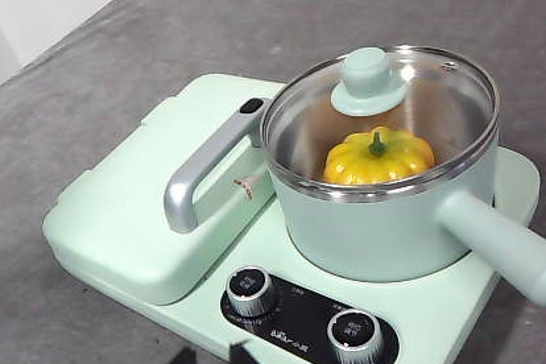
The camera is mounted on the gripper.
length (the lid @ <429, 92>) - 0.153 meters
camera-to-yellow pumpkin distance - 0.430 meters
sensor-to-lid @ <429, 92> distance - 0.427 meters
